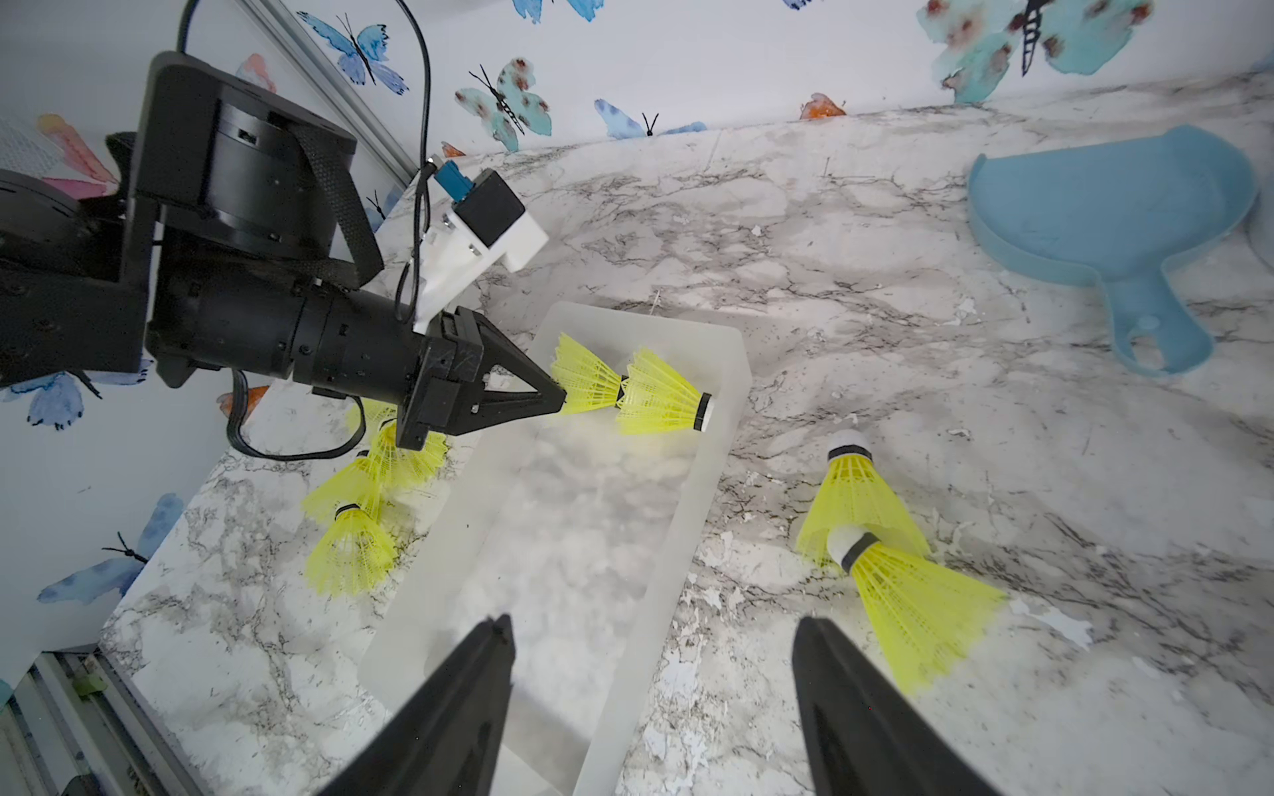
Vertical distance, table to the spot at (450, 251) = 18 cm.
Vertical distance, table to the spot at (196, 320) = 23 cm.
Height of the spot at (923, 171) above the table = 0 cm.
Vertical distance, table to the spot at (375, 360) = 17 cm.
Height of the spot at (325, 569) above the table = 4 cm.
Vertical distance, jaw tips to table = 20 cm.
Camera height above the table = 30 cm.
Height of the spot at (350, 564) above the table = 2 cm.
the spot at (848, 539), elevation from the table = 5 cm.
